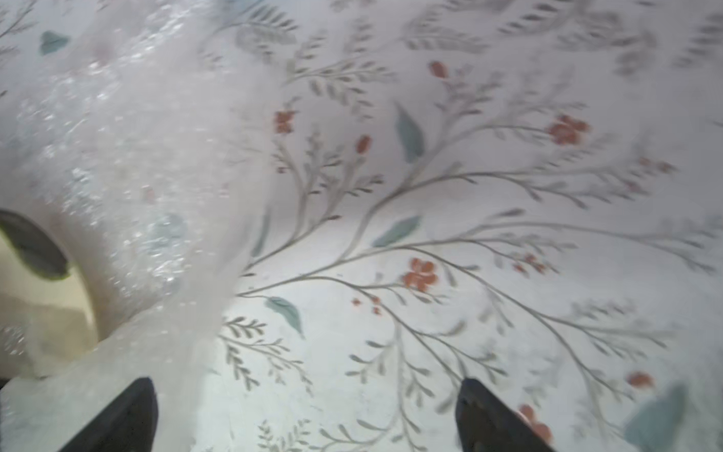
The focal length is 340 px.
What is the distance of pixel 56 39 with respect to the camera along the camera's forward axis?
8.27 inches

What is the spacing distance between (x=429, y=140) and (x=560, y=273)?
0.081 meters

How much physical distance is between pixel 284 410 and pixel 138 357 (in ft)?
0.328

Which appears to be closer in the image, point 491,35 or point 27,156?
point 491,35

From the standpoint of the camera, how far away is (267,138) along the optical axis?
0.191m

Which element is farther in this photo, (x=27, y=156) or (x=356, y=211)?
(x=27, y=156)

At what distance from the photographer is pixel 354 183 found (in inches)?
7.28

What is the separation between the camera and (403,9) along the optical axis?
0.182m

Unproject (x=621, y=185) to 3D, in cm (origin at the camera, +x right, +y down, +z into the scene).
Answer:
(11.2, -1.7, 17.1)

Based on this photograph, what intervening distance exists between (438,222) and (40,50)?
29.9 cm

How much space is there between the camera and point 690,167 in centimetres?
16.8

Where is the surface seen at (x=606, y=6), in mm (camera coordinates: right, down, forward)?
(109, -94, 171)

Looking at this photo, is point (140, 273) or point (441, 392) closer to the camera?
point (441, 392)

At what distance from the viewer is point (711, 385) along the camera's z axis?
0.550ft

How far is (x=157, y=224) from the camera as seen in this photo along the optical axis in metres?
0.200

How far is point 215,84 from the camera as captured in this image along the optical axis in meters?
0.195

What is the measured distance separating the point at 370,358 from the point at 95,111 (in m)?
0.231

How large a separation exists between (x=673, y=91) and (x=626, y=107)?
0.057ft

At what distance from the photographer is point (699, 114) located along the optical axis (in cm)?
16.7

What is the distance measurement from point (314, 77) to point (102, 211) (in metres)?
0.162

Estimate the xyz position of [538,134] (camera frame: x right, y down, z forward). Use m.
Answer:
(0.081, -0.041, 0.174)
